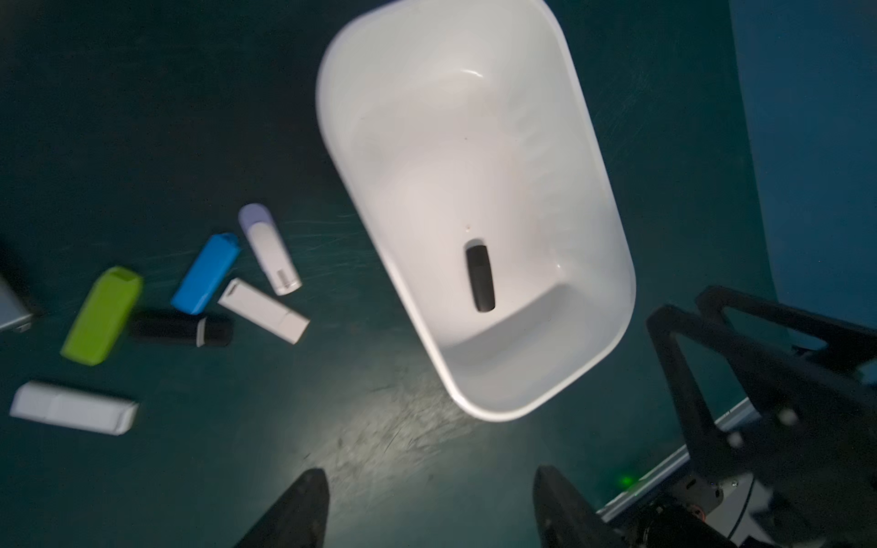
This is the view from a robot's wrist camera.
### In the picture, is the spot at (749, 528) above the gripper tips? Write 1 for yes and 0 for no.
0

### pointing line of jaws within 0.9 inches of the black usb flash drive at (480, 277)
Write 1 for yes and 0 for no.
0

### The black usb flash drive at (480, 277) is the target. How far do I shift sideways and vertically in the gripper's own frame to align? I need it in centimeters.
right: 3.8 centimeters, down: 2.5 centimeters

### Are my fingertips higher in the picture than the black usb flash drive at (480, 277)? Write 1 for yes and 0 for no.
0

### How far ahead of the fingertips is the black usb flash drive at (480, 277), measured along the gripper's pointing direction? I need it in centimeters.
17.1 centimeters

